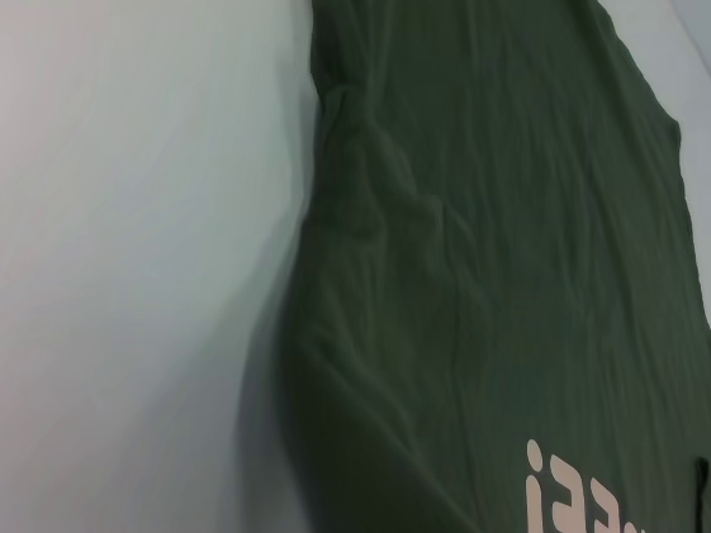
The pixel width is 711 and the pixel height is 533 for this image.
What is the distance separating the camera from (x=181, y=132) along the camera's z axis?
0.218 metres

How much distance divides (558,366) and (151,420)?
24.7 centimetres

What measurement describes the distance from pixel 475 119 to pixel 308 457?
0.731ft

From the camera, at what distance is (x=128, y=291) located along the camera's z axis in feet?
0.610

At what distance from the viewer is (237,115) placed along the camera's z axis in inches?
9.47

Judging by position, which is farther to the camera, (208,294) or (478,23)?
(478,23)

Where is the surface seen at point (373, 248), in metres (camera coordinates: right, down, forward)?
(0.006, -0.006, 0.264)

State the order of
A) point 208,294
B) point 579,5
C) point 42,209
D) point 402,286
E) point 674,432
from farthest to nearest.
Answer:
point 579,5
point 674,432
point 402,286
point 208,294
point 42,209

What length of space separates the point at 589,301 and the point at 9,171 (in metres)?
0.347

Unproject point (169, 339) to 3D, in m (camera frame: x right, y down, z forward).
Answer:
(-0.046, 0.018, 0.192)

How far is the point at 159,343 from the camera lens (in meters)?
0.189

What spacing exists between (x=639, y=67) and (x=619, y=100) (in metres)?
0.166

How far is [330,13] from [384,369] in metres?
0.141

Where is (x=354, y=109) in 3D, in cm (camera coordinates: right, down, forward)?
(0.0, -5.8, 28.3)

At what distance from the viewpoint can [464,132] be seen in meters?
0.372

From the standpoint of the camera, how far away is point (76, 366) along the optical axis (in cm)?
16.9

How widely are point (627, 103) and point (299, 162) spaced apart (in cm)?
45.9

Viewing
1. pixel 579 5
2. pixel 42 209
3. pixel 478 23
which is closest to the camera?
pixel 42 209

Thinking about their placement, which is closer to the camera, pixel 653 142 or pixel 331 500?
pixel 331 500

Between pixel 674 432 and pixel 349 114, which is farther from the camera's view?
pixel 674 432

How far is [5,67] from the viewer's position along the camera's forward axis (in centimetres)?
17.7

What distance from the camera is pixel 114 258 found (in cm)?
18.6

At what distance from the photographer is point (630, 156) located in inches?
24.46
